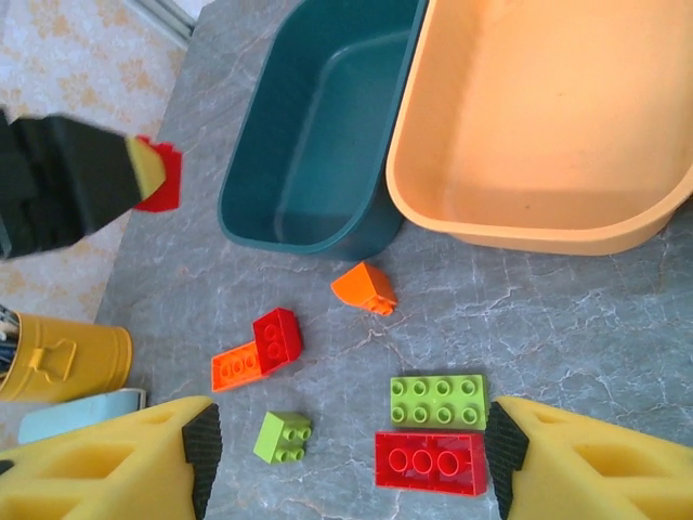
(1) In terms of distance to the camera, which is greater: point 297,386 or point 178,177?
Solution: That's point 297,386.
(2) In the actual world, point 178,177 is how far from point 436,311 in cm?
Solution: I'd say 19.9 cm.
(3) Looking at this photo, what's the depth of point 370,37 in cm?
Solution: I'd say 40.5 cm.
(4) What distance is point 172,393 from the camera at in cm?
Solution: Close to 43.1 cm.
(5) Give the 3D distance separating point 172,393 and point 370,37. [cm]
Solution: 40.6 cm
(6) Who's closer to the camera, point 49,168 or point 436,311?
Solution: Point 49,168 is closest.
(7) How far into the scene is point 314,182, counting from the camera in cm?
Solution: Approximately 39.9 cm.
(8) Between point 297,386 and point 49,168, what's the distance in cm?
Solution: About 23.0 cm apart.
